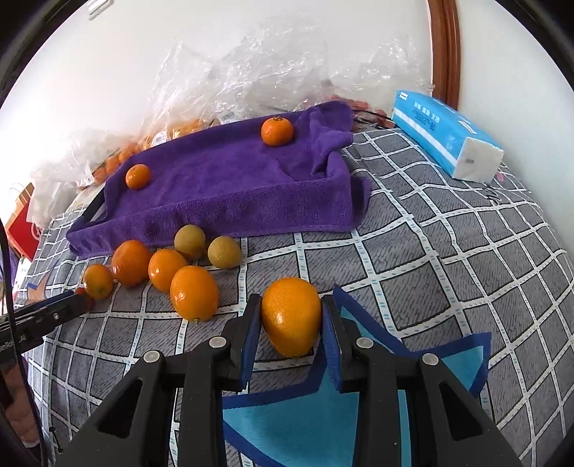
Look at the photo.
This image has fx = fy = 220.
If I'm looking through this camera, how far away is the surface at (236, 123) in metres? Tell me briefly.
That's 0.289 metres.

If I'm looking through this camera, how far away is the surface at (290, 216) in metres? Tell me briefly.
That's 0.158 metres.

If I'm looking through this camera, how far away is the surface at (155, 335) in metres? Tell me briefly.
That's 0.122 metres.

If I'm looking through this camera, how far away is the surface at (444, 216) in metres? Tell me briefly.
That's 0.147 metres.

If I'm looking through this camera, how far away is the surface at (127, 255) in metres? Tell me briefly.
That's 0.142 metres.

